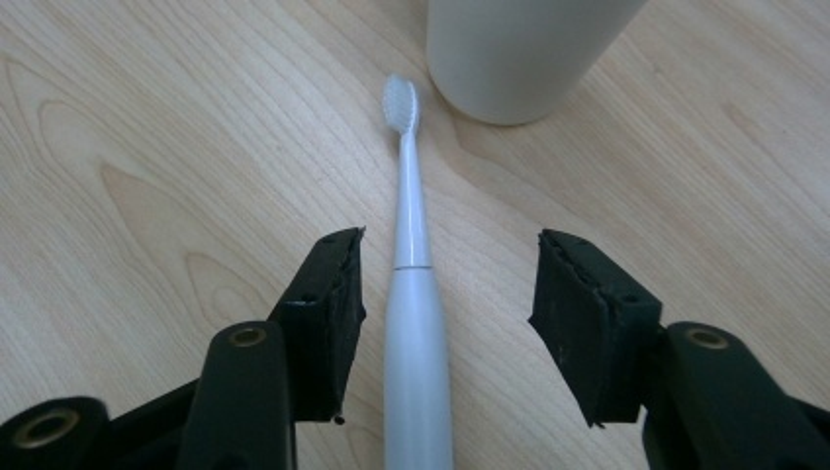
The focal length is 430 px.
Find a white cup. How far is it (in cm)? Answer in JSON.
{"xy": [513, 49], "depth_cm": 14.0}
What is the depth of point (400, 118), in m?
0.18
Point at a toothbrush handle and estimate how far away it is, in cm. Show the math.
Pixel: (415, 380)
Opposite edges: (386, 369), (447, 369)
Span in pixels = 447 - 386 = 61 px
True span ≈ 2.3 cm
Depth = focal length * true span / span in pixels = 430 * 2.3 / 61 = 16.2 cm
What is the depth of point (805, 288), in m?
0.18
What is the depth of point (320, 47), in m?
0.20
